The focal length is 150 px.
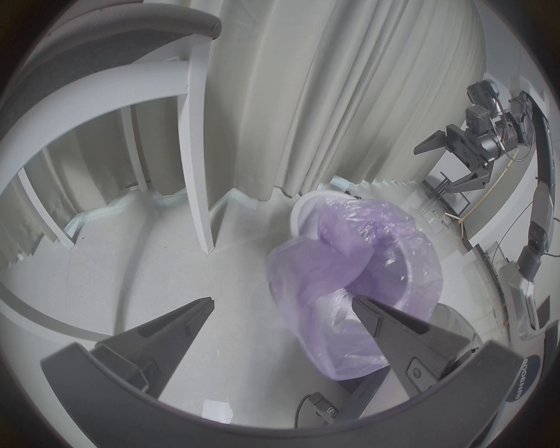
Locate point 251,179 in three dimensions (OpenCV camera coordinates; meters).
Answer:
(-0.090, -0.151, 0.484)

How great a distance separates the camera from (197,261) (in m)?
0.356

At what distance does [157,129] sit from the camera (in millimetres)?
281

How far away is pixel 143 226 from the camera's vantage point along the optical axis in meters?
0.368

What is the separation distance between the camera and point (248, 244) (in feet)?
1.421

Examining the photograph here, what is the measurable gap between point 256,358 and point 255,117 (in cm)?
58.1

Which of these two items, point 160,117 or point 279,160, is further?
point 279,160

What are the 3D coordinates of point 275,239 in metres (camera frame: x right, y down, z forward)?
(-0.012, 0.046, 0.470)

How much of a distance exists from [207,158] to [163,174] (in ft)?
0.599

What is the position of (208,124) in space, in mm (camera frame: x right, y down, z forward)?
(-157, -223, 281)

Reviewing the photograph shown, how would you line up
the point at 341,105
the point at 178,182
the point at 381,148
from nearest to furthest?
1. the point at 341,105
2. the point at 178,182
3. the point at 381,148

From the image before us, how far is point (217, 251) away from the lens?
391 millimetres

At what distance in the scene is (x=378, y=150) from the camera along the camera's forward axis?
0.657m

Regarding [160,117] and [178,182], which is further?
[178,182]

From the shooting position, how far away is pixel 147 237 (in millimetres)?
352

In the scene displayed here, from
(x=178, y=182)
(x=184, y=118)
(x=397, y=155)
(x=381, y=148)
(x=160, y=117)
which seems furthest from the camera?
(x=397, y=155)

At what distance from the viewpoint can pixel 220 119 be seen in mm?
301

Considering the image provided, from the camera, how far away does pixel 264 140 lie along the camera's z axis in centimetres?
39.0

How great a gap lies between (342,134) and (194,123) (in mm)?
459

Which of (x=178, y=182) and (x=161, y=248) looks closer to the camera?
(x=161, y=248)

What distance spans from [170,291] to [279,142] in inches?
18.72

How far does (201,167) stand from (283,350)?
38.9 cm

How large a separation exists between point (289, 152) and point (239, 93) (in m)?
0.254
